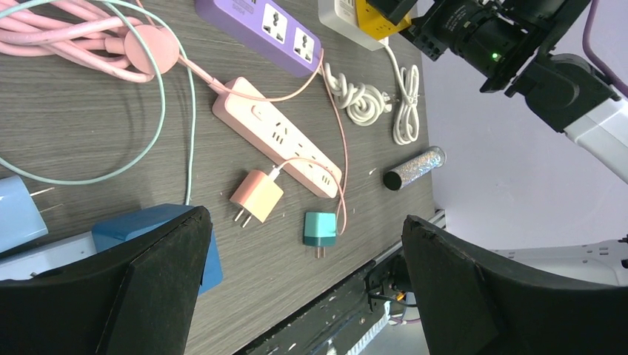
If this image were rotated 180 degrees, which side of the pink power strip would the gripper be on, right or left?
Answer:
left
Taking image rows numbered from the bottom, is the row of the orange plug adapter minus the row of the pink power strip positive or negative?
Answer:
negative
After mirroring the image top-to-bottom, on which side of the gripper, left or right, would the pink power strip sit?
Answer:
left
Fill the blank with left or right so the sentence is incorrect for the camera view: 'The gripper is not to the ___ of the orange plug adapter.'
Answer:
right
